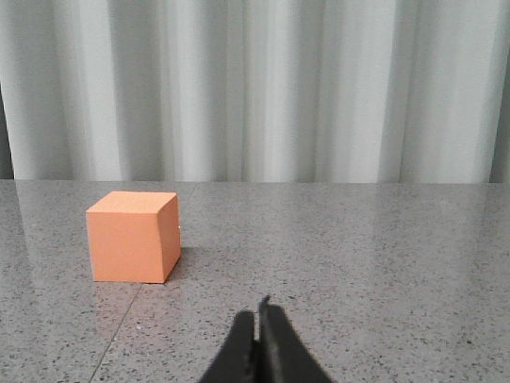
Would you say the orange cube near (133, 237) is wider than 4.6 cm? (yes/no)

Yes

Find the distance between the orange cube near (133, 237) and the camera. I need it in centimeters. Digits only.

37.9

